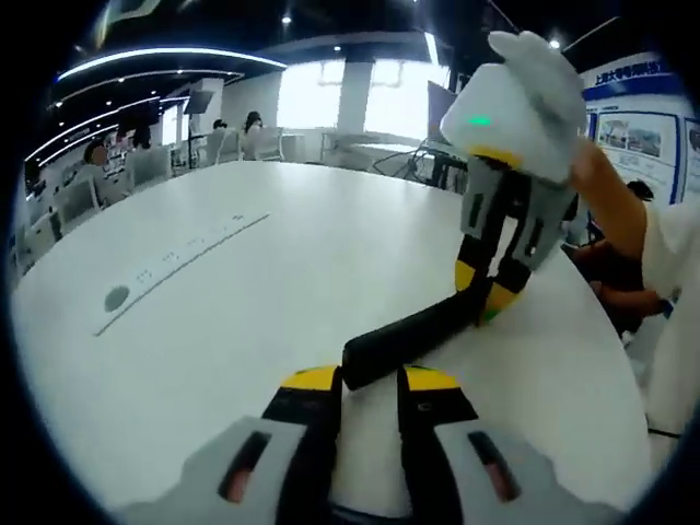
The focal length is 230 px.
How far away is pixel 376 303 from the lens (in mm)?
193

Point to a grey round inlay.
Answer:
(116,298)

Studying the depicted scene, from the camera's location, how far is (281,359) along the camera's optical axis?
13.4cm

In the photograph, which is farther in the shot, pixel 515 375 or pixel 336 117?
pixel 336 117

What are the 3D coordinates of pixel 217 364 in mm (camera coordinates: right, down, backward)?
(-97, 65, -118)

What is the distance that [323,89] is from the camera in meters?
3.70

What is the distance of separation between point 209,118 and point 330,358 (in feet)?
20.48

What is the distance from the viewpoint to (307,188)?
0.46m

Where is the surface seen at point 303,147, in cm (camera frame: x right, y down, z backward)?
(-121.7, -233.6, -400.0)

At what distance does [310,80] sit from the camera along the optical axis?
3636 millimetres

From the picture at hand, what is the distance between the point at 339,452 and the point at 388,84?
16.036ft

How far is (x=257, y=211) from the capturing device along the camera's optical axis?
1.083ft

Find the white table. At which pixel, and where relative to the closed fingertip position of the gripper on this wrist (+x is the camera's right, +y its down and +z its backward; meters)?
[219, 318], offset (-0.112, -0.009, -0.027)

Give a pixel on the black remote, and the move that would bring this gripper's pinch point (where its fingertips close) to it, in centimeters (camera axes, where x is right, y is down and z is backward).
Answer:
(410, 333), offset (2.9, -1.1, -0.6)

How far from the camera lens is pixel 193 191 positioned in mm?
418

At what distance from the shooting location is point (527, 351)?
15.5 centimetres

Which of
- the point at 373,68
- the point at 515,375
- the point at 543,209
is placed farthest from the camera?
the point at 373,68

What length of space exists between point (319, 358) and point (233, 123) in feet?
21.11

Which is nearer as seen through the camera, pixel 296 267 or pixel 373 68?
pixel 296 267

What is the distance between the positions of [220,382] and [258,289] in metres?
0.09
